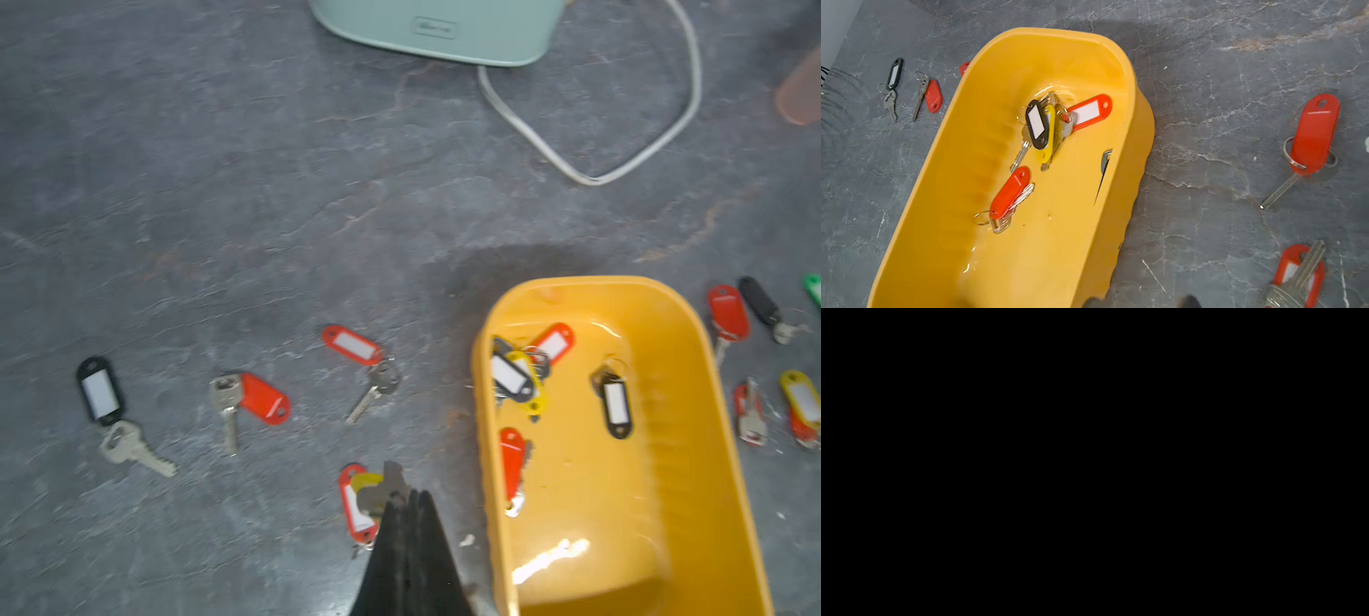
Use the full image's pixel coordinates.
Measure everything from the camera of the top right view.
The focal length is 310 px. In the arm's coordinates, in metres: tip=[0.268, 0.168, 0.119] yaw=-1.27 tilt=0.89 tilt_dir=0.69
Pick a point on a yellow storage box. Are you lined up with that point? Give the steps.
Yellow storage box: pixel (975, 307)
Where the gripper would land if lowered vertically: (1219, 274)
Offset right in the picture ≈ -0.202 m
Offset up in the picture ≈ -0.031 m
Picture right, in the arm's axes = (cos(yaw), sin(yaw)) = (cos(-1.27), sin(-1.27)) = (0.296, -0.955)
Picture up, in the arm's axes = (-sin(yaw), cos(yaw)) = (0.955, 0.296)
Move = offset right × picture right + offset up × picture up = -0.202 × (0.296, -0.955) + (-0.031) × (0.955, 0.296) = (-0.089, 0.184) m
Target = tip + move = (0.268, 0.168) + (-0.089, 0.184) = (0.179, 0.352) m
Length of the move = √((-0.089)² + 0.184²) = 0.204 m
Lined up (within 0.02 m)? 0.204 ≥ 0.02, so no
